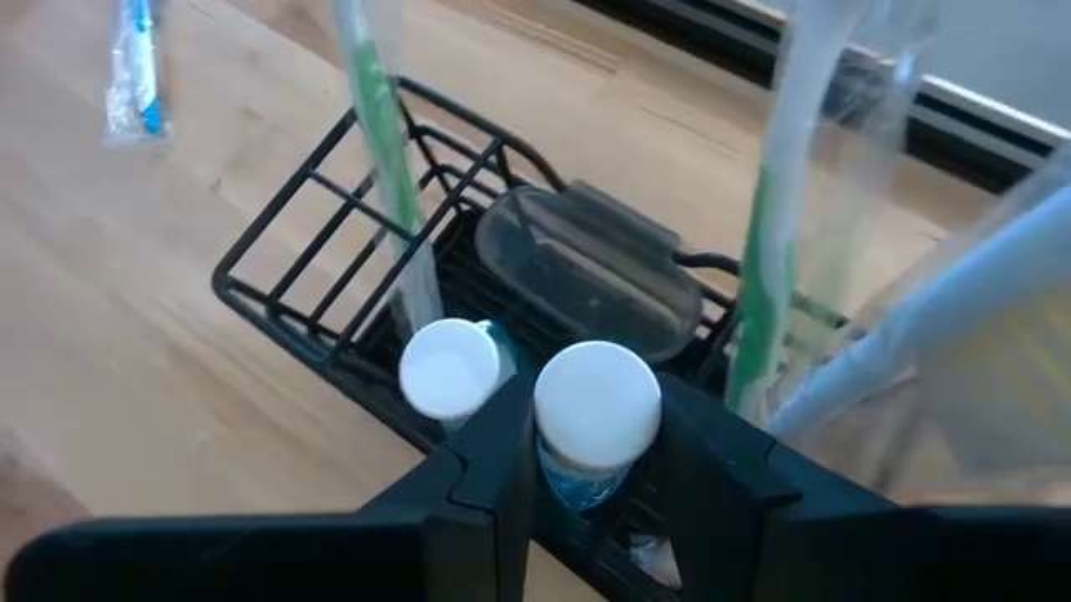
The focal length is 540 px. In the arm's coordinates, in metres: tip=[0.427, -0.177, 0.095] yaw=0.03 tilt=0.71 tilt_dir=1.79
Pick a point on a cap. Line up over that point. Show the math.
Cap: at (589, 448)
Where the gripper would land: (599, 391)
Offset right in the picture ≈ 0.000 m
Offset up in the picture ≈ -0.013 m
Picture right, in the arm's axes = (cos(yaw), sin(yaw)) = (cos(0.03), sin(0.03)) = (1.000, 0.030)
Picture up, in the arm's axes = (-sin(yaw), cos(yaw)) = (-0.030, 1.000)
Move = offset right · picture right + offset up · picture up = 0.000 · (1.000, 0.030) + (-0.013) · (-0.030, 1.000) = (0.000, -0.013) m
Target = tip + move = (0.427, -0.177) + (0.000, -0.013) = (0.427, -0.190) m
Distance to move = √(0.000² + (-0.013)²) = 0.013 m
Lined up already (within 0.02 m)? 0.013 < 0.02, so yes
